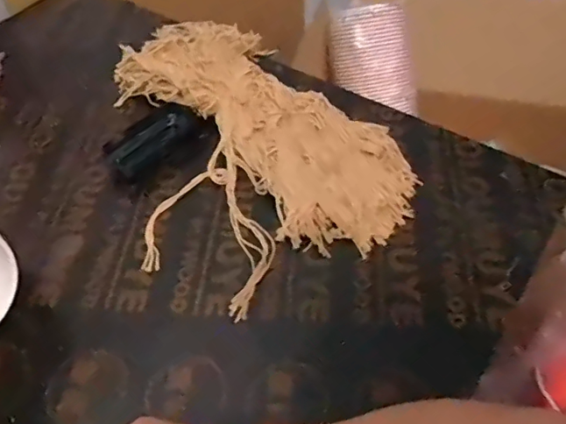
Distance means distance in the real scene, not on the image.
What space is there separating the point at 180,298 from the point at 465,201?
30.0 cm

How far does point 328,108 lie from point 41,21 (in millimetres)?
491

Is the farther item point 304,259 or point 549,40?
point 549,40

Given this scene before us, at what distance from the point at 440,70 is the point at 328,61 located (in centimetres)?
37.3

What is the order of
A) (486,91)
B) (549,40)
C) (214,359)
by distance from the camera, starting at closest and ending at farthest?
(214,359), (549,40), (486,91)

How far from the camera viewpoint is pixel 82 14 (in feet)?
2.566

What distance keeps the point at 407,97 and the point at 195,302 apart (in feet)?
2.570

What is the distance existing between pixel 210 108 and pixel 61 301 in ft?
0.871

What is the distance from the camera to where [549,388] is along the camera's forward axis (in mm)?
743

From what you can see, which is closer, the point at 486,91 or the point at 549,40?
the point at 549,40

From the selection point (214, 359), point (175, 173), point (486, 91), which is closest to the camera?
point (214, 359)

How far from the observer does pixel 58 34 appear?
0.764 meters

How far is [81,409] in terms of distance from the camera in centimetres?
41.5

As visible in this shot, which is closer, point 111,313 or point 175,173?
point 111,313

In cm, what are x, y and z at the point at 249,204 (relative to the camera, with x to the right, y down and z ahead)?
(-3.5, -0.8, 54.6)

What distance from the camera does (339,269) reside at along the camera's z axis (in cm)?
49.0

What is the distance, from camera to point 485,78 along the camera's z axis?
1253 millimetres

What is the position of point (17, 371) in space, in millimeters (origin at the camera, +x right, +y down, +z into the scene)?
(-219, 131, 434)

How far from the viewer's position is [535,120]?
50.57 inches

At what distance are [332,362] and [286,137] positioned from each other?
23.6 cm

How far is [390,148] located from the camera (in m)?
0.556

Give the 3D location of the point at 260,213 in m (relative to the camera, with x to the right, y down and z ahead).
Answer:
(-0.023, 0.001, 0.536)

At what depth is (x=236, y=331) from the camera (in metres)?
0.457
